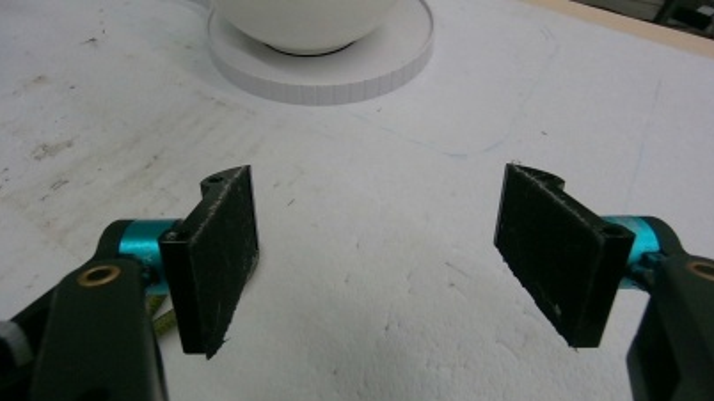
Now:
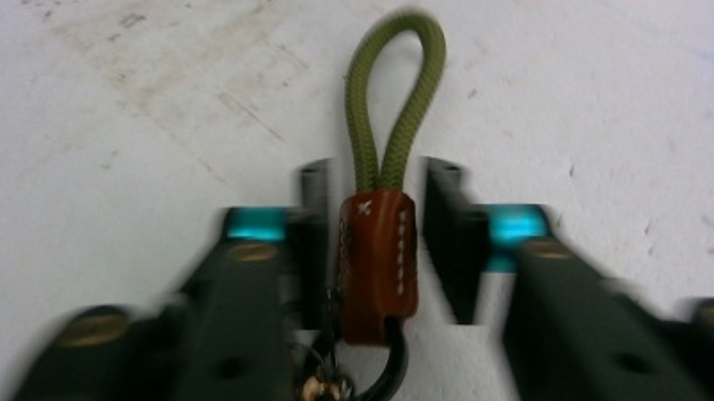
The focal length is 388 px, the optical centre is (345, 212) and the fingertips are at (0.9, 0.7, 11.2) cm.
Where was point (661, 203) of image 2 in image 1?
[418, 256]
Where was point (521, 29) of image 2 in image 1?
[328, 154]
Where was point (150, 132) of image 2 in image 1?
[63, 258]
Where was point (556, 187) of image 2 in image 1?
[346, 256]
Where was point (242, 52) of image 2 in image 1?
[134, 196]
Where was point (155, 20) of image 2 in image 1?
[75, 182]
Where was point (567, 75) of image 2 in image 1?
[358, 180]
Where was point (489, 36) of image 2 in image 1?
[305, 162]
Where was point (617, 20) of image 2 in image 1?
[394, 139]
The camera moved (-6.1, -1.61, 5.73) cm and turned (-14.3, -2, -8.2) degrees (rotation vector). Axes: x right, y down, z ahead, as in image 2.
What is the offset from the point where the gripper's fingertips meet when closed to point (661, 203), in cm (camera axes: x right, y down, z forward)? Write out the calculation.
Match in image 1: (418, 256)
Lens distortion: small
Without the rotation = (418, 256) rotated by (14.3, 2, 8.2) degrees = (432, 170)
Shift in x = 432 - 661 = -229 px
Pixels from centre = 432 - 345 = 87 px
Depth = (focal length * move right - pixels from centre * move ahead) / shift = (388 * (-6.1) - 87 * 5.73) / (-229) = (-2366.8 - 498.51) / (-229) = -2865.31 / (-229) = 12.5 cm
Right of the camera = (x - centre x) * depth / focal length = (661 - 345) * 12.5 / 388 = 10.2 cm
Down from the camera = (y - centre y) * depth / focal length = (203 - 212) * 12.5 / 388 = -0.3 cm
From the fingertips = (right, down, depth) - fingertips = (10.2, -0.3, 12.5) - (0.9, 0.7, 11.2) = (9.3, -1.0, 1.3) cm
Would closing now pinch that exact spot? no
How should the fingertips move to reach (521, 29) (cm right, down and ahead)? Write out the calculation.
Match in image 1: (328, 154)
Lens distortion: small
Without the rotation = (328, 154) rotated by (14.3, 2, 8.2) degrees = (357, 48)
Shift in x = 357 - 521 = -164 px
Pixels from centre = 357 - 345 = 12 px
Depth = (focal length * move right - pixels from centre * move ahead) / shift = (388 * (-6.1) - 12 * 5.73) / (-164) = (-2366.8 - 68.76) / (-164) = -2435.56 / (-164) = 14.9 cm
Right of the camera = (x - centre x) * depth / focal length = (521 - 345) * 14.9 / 388 = 6.8 cm
Down from the camera = (y - centre y) * depth / focal length = (29 - 212) * 14.9 / 388 = -7.0 cm
From the fingertips = (right, down, depth) - fingertips = (6.8, -7.0, 14.9) - (0.9, 0.7, 11.2) = (5.9, -7.7, 3.7) cm
Would closing now pinch that exact spot? no
